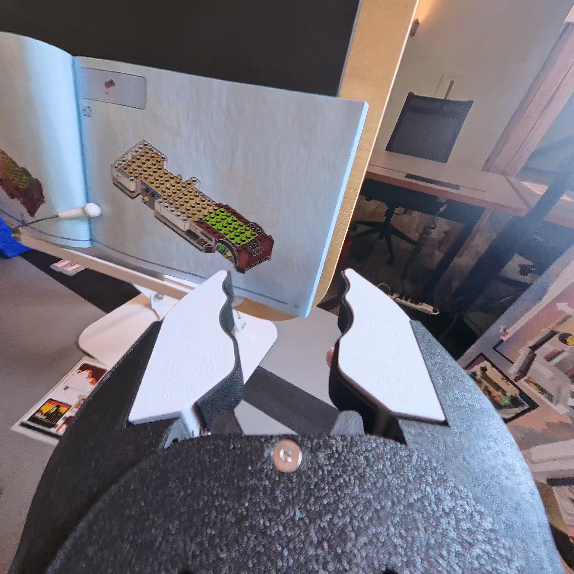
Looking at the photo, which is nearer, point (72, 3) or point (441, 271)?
point (72, 3)

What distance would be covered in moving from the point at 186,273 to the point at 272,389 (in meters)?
0.187

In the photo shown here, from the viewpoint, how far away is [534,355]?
0.637ft

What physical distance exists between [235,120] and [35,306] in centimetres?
40.7

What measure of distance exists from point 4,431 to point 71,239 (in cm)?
20.6

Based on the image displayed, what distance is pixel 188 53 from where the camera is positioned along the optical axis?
0.137 m

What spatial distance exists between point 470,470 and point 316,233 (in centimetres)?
12.5

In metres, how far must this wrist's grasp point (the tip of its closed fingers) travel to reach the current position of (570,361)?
0.219

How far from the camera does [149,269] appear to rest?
0.184 meters

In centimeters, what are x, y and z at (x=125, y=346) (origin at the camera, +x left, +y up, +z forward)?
(20.8, -7.7, 31.0)

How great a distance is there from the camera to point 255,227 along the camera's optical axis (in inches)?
6.22

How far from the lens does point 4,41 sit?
5.64 inches

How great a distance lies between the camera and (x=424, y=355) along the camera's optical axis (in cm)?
7.6

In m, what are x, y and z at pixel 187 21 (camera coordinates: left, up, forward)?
(0.054, 0.146, 0.132)

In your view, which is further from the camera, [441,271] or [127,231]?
[441,271]

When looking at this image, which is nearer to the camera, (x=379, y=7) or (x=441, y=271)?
(x=379, y=7)

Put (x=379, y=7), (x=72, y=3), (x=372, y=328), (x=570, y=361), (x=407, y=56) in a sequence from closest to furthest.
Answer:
(x=372, y=328) → (x=379, y=7) → (x=72, y=3) → (x=570, y=361) → (x=407, y=56)

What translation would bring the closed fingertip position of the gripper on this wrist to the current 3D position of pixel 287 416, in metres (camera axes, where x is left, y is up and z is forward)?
(0.000, -0.154, 0.128)

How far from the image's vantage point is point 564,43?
1385mm

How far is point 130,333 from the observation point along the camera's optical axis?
1.070 ft

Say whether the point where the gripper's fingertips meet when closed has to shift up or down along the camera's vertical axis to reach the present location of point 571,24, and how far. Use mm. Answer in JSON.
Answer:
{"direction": "up", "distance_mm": 1463}

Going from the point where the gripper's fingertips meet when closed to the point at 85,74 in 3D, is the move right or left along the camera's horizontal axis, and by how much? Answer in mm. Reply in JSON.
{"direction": "left", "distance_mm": 128}

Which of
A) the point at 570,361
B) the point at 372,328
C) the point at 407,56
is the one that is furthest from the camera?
the point at 407,56

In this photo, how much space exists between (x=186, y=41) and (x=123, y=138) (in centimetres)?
7.0

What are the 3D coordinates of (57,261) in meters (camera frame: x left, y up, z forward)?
(0.404, 0.045, 0.423)

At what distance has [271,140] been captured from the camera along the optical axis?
0.462 ft

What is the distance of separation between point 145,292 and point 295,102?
12.22 inches
